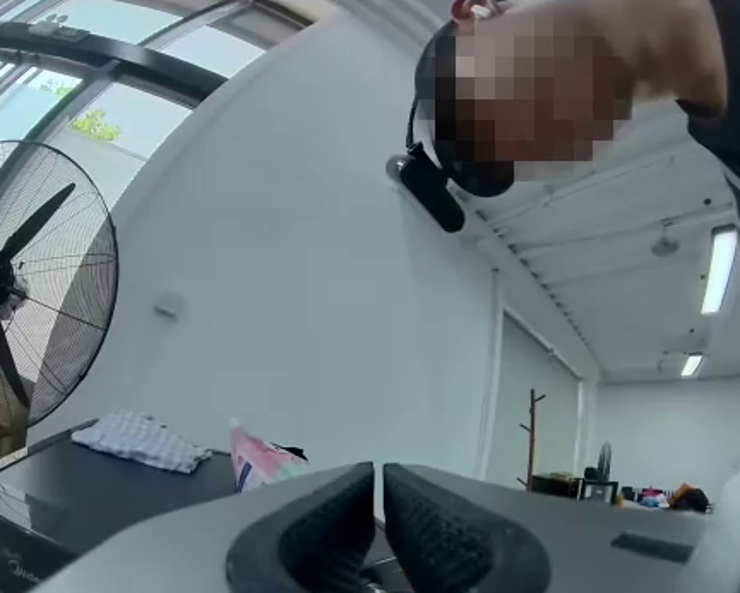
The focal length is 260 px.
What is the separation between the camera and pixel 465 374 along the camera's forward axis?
1669 millimetres

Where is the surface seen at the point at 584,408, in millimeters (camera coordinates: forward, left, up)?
(3461, -3808, -1873)

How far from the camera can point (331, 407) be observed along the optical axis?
1108mm

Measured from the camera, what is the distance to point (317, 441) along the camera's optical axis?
1.028 metres

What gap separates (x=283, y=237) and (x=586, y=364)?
4847 millimetres

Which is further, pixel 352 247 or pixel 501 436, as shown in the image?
pixel 501 436

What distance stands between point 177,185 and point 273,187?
44.1 cm

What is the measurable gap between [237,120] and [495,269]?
2195mm

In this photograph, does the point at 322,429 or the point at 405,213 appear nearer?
the point at 322,429

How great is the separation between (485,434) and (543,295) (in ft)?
6.047

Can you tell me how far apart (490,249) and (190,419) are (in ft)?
7.742

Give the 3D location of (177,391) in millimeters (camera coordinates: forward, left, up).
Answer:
(791, 720, -332)

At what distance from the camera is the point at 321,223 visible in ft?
4.318

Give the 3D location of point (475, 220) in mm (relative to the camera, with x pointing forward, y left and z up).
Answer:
(2031, -859, 644)

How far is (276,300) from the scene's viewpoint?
1.095 m

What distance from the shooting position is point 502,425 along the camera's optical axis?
195.1 centimetres

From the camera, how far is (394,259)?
5.047 feet

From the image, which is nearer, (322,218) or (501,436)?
(322,218)

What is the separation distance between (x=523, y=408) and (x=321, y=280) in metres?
2.371

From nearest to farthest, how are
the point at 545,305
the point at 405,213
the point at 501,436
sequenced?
1. the point at 405,213
2. the point at 501,436
3. the point at 545,305

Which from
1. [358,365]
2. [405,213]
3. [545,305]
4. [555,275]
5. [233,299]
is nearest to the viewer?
[233,299]

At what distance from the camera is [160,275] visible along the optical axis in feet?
2.806

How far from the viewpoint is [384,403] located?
4.146ft
